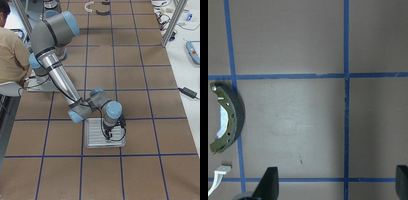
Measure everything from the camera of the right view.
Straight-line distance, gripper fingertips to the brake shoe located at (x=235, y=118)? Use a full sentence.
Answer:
The brake shoe located at (x=235, y=118) lies roughly 0.30 metres from the fingertips.
